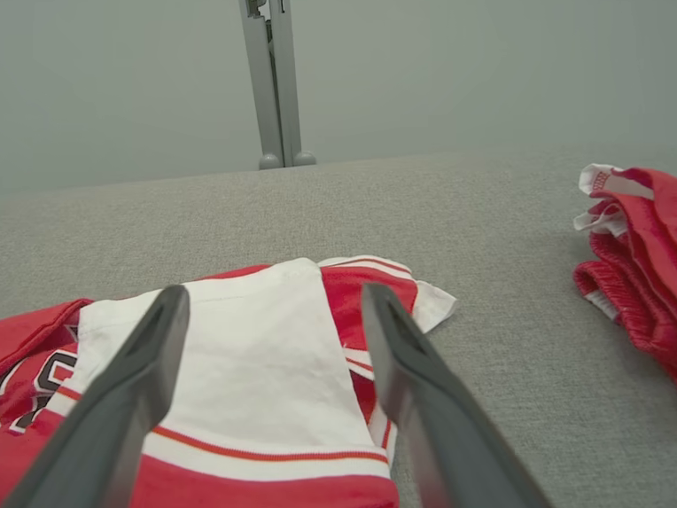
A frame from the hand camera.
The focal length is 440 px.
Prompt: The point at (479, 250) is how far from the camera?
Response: about 32.4 cm

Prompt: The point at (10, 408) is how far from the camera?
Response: about 19.8 cm

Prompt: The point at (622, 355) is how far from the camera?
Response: about 25.0 cm

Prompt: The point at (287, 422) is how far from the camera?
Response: about 19.3 cm

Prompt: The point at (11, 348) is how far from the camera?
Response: about 21.4 cm

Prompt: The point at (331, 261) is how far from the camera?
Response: about 30.7 cm

